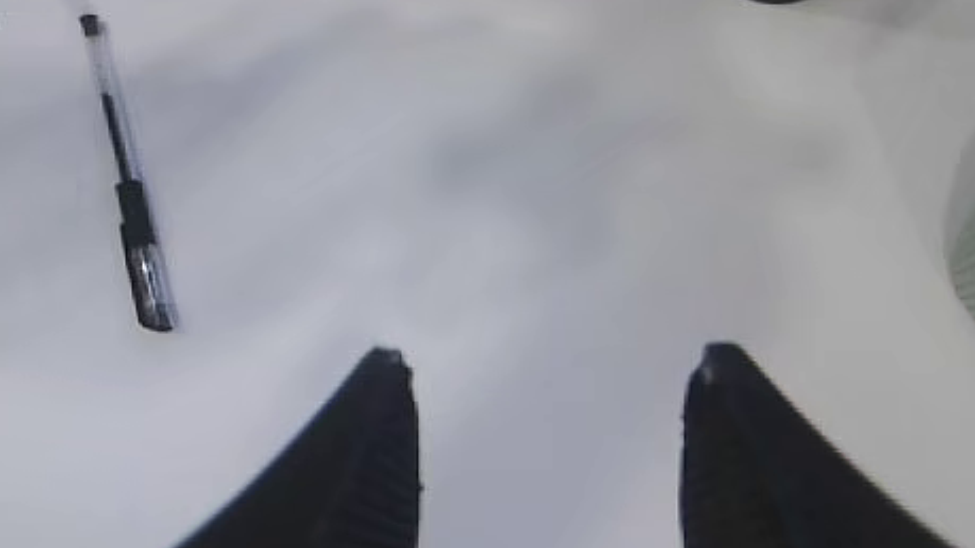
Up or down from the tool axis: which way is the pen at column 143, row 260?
Down
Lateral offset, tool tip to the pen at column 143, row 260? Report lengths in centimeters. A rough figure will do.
Left: 17 centimeters
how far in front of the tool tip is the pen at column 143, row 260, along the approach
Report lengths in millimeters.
292 millimeters
